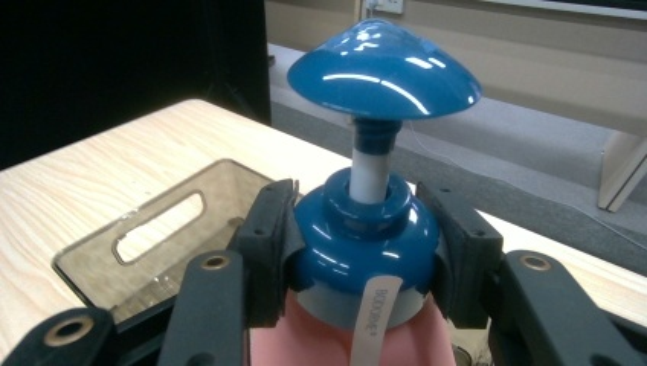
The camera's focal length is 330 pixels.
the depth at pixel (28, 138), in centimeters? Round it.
The camera is 81 centimeters from pixel (28, 138).
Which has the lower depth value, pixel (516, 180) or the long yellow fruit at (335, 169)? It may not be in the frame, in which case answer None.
None
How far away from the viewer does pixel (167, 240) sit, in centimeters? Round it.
That's 29 centimeters.
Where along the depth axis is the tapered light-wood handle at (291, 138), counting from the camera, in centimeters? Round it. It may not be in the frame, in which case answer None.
None
